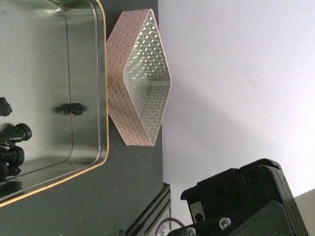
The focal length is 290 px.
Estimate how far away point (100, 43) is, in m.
0.327
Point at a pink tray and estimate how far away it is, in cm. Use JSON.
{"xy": [139, 82], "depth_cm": 58.0}
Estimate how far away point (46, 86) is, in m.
0.315
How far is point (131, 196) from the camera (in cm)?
55.9
